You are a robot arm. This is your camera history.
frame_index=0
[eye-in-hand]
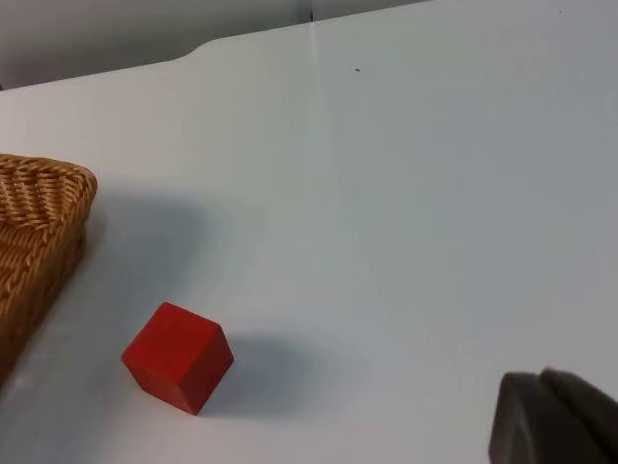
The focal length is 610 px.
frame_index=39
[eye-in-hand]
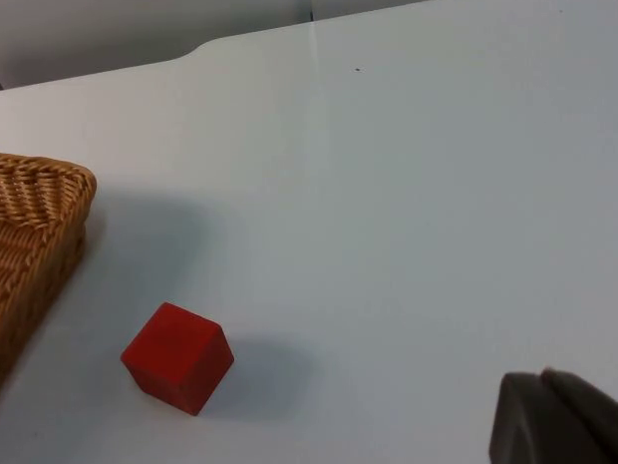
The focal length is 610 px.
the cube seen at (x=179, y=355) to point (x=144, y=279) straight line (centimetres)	13.1
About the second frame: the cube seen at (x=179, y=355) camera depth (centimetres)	39.1
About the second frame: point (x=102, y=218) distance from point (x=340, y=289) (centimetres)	23.9
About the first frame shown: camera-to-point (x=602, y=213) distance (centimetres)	49.1
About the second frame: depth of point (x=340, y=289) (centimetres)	47.2
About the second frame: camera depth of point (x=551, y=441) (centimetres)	9.0
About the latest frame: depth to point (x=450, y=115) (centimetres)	59.6
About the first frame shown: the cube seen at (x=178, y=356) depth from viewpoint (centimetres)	39.1
